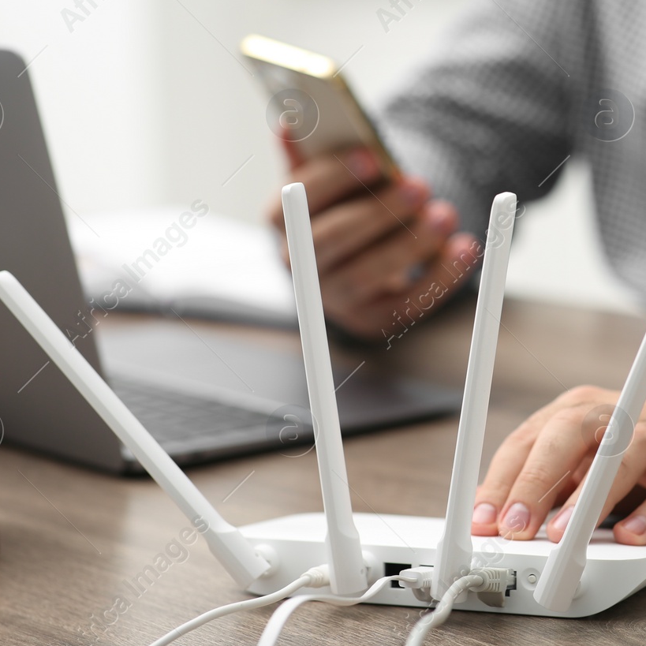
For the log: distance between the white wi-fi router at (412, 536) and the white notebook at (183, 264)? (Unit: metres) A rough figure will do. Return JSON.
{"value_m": 0.48}

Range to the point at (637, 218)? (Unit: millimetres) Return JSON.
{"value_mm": 1249}

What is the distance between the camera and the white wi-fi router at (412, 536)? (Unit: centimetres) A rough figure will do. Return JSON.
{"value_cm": 63}

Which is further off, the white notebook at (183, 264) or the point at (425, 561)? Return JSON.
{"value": "white notebook at (183, 264)"}

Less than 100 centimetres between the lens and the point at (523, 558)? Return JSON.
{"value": true}

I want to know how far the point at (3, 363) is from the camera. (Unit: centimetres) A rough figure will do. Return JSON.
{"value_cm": 73}

